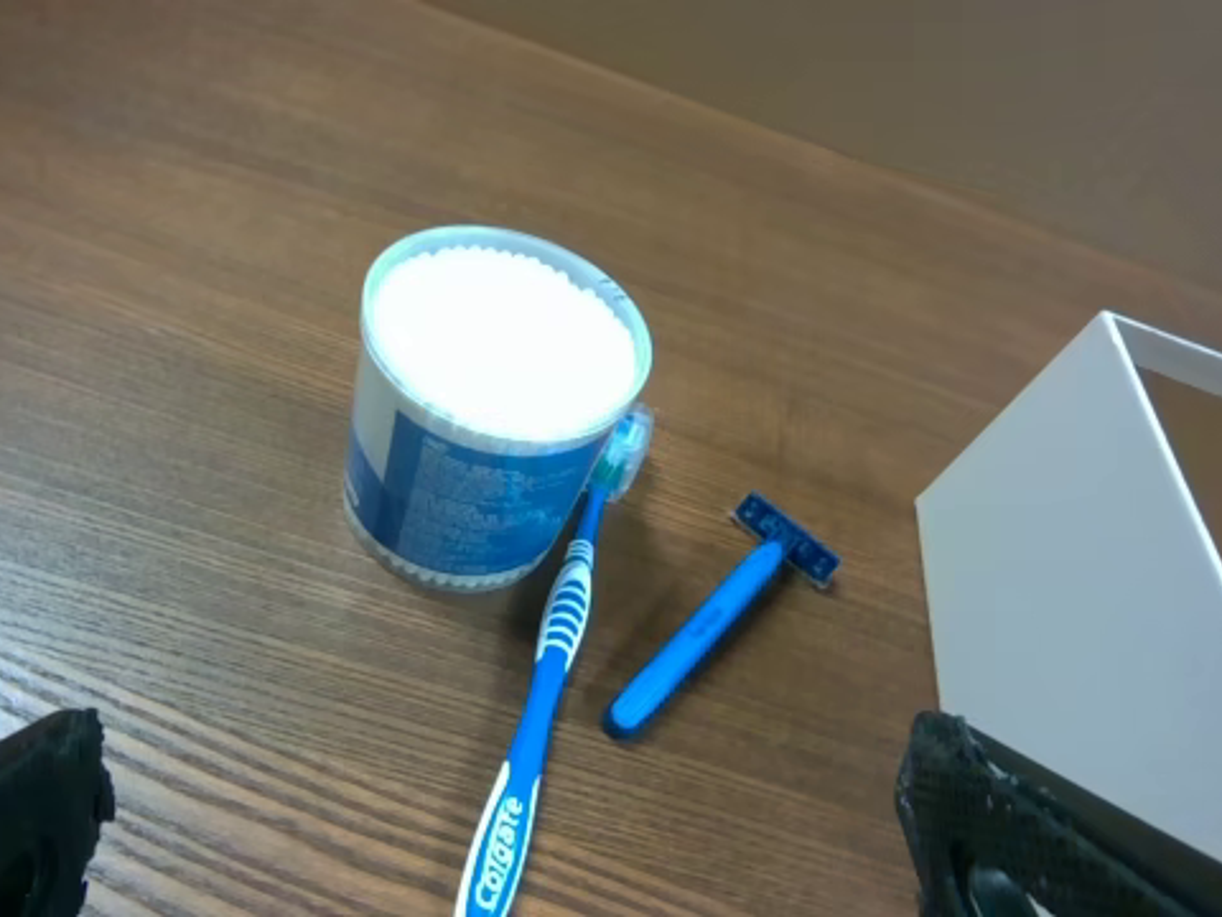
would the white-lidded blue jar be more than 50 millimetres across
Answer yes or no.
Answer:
yes
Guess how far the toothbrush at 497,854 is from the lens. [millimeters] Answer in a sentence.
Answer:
The camera is separated from the toothbrush at 497,854 by 211 millimetres.
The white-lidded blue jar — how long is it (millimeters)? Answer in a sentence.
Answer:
The longest visible dimension of the white-lidded blue jar is 111 millimetres.
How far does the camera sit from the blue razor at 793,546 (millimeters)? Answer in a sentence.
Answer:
As far as I can tell, the blue razor at 793,546 is 299 millimetres from the camera.
